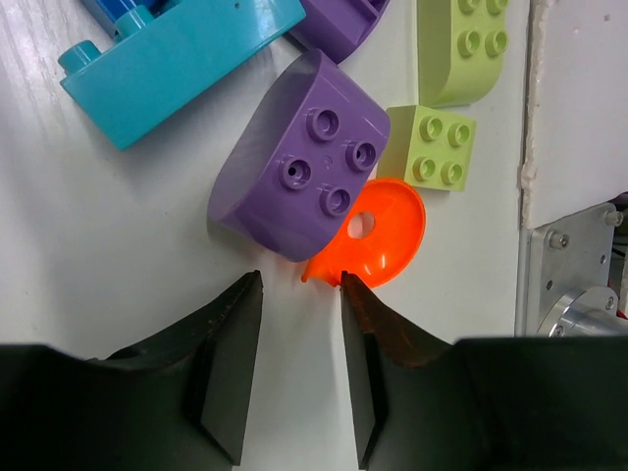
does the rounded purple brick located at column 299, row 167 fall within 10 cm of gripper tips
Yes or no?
yes
